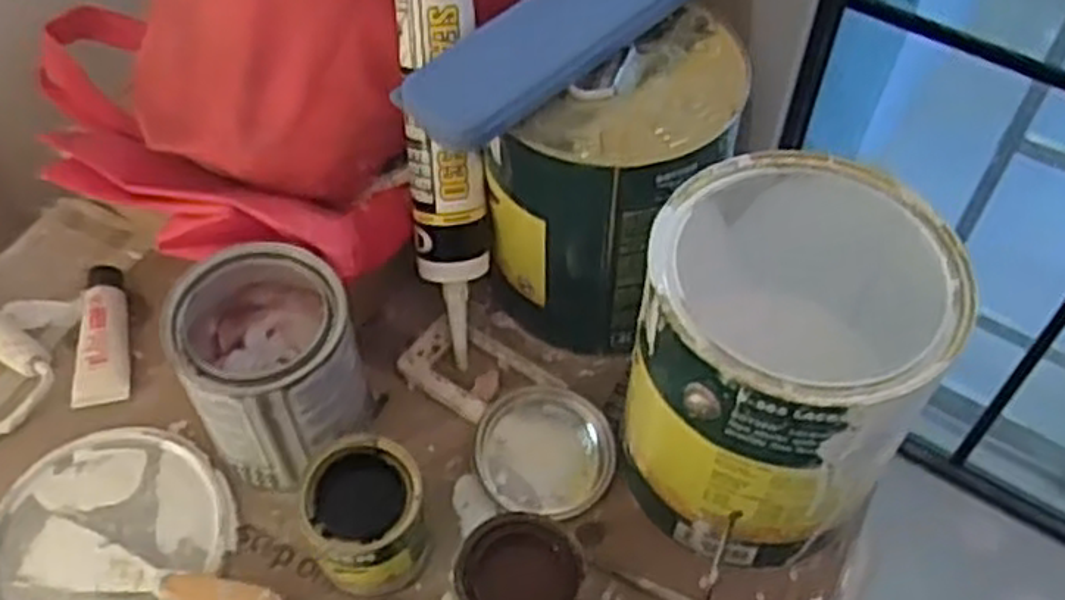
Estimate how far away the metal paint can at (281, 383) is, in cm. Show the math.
Opposite edges: (190, 270), (300, 483)
Real span ≈ 15.1 cm
Span in the image = √((300 − 190)² + (483 − 270)²) = 240 px
Focal length ≈ 1000 px
Depth = focal length × real span ÷ span in the image = 1000 × 15.1 ÷ 240 = 62.9 cm
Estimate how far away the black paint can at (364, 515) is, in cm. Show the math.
Opposite edges: (364, 433), (364, 597)
Real span ≈ 9.8 cm
Span in the image = 597 − 433 = 164 px
Depth = focal length × real span ÷ span in the image = 1000 × 9.8 ÷ 164 = 59.8 cm
